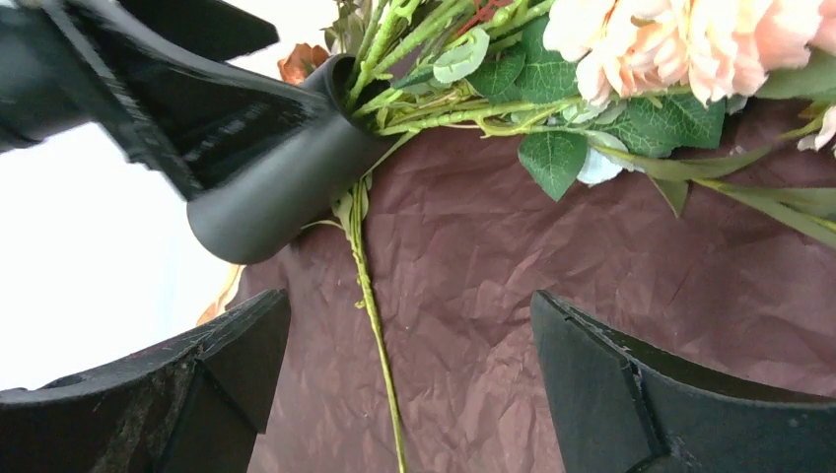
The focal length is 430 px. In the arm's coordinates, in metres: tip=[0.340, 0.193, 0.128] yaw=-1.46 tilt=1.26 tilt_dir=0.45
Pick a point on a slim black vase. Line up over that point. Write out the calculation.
Slim black vase: at (250, 214)
Where the gripper would land: (560, 314)
Error right in the picture ≈ -0.208 m
Error up in the picture ≈ 0.084 m
Picture right, in the arm's axes = (cos(yaw), sin(yaw)) = (cos(-1.46), sin(-1.46)) = (0.111, -0.994)
Picture up, in the arm's axes = (-sin(yaw), cos(yaw)) = (0.994, 0.111)
Move = error right × picture right + error up × picture up = -0.208 × (0.111, -0.994) + 0.084 × (0.994, 0.111) = (0.060, 0.216) m
Goal = tip + move = (0.340, 0.193) + (0.060, 0.216) = (0.400, 0.409) m
Length of the move = √(0.060² + 0.216²) = 0.224 m
Lined up to begin with (within 0.02 m)? 0.224 ≥ 0.02, so no
